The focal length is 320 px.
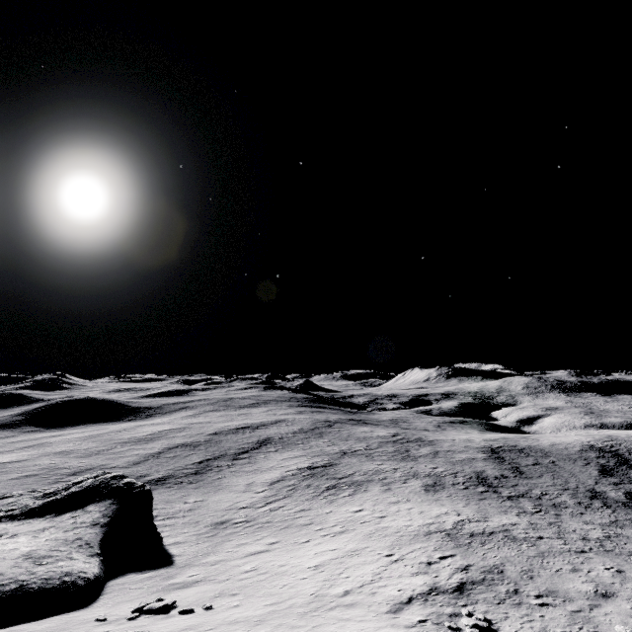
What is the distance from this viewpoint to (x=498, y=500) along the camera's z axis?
112 ft

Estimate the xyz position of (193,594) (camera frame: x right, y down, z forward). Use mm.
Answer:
(-6827, 15491, 17547)

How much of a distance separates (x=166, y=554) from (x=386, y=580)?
60.1 feet

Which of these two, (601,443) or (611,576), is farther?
(601,443)

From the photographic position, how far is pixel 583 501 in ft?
114

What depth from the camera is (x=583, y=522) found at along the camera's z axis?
95.6ft

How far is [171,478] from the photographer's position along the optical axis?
4875cm

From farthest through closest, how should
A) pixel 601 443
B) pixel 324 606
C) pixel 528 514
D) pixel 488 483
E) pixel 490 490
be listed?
pixel 601 443, pixel 488 483, pixel 490 490, pixel 528 514, pixel 324 606

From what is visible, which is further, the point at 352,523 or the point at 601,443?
the point at 601,443

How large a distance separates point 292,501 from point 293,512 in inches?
143

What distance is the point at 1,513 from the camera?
95.7 feet

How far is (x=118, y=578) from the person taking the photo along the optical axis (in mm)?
21312

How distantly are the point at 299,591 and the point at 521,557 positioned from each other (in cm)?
1448

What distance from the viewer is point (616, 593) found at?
16234 mm

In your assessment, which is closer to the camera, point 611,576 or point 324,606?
point 324,606

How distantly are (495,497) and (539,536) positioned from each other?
1163 centimetres

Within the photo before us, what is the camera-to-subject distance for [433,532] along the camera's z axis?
24438mm

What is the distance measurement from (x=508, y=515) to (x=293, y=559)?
68.6ft

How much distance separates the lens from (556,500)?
34.8m

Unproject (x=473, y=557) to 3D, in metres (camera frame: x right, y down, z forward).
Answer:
(10.07, 15.44, 20.20)

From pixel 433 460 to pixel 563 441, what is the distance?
32108 millimetres

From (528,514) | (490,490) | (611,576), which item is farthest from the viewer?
(490,490)

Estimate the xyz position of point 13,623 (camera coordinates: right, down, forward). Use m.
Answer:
(-14.78, 15.02, 15.43)
